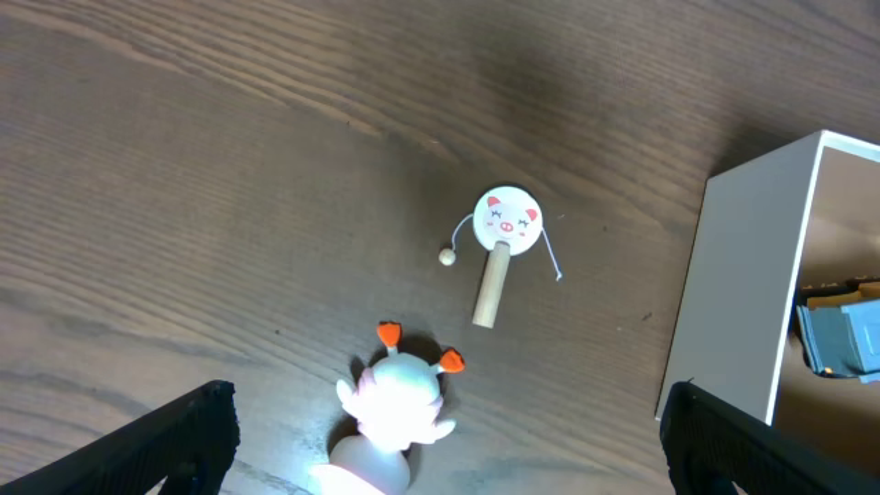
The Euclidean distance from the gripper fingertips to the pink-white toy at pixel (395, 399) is 7.2 inches.
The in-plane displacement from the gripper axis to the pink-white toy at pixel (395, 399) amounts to 1.1 inches to the left and 5.0 inches down.
